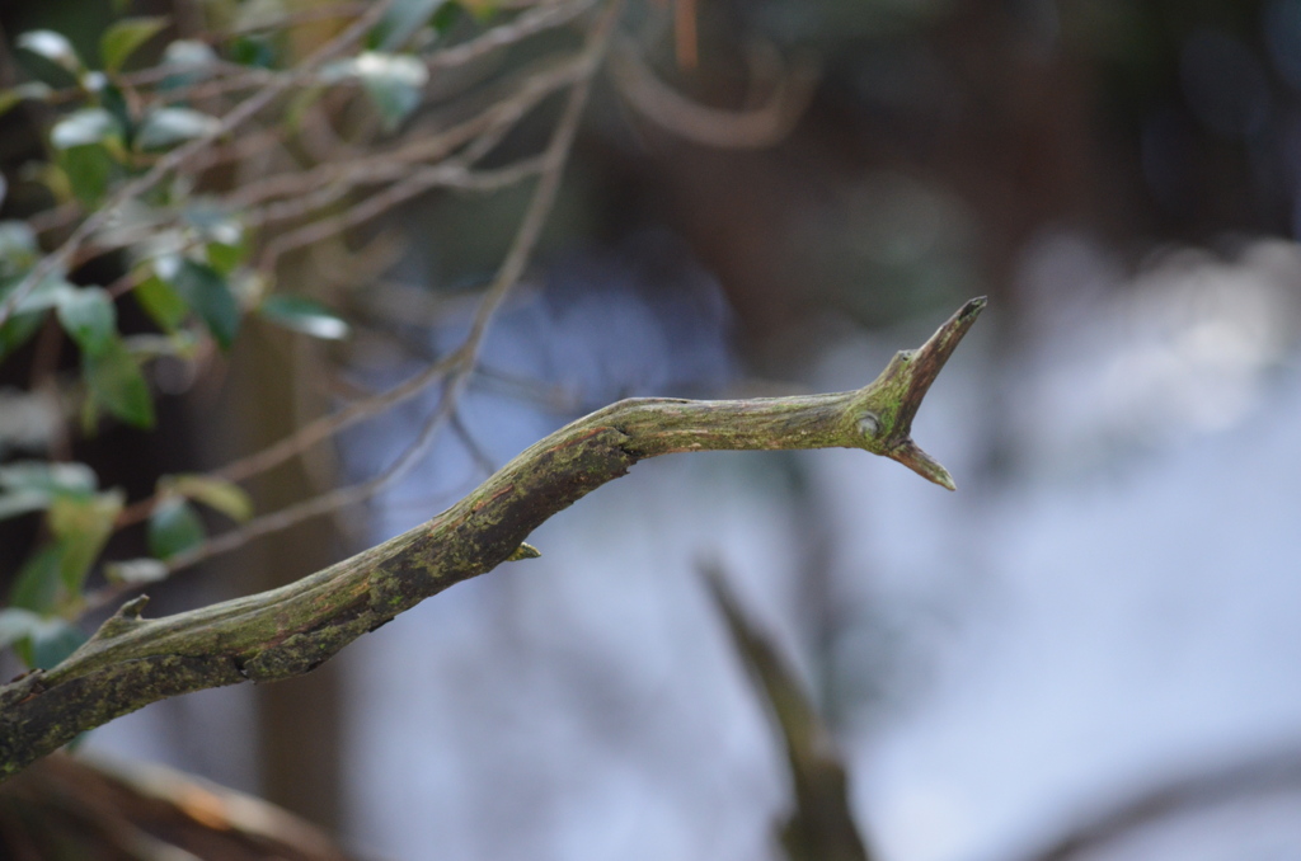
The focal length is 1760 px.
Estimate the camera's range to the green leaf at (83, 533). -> approx. 76.5 centimetres
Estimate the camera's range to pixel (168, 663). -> approx. 58.3 centimetres
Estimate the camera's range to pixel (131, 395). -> approx. 74.4 centimetres
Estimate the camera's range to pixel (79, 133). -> approx. 71.1 centimetres
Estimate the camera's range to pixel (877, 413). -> approx. 52.6 centimetres
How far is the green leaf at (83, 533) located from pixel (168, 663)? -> approx. 20.5 centimetres
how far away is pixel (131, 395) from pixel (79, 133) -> approx. 11.1 centimetres
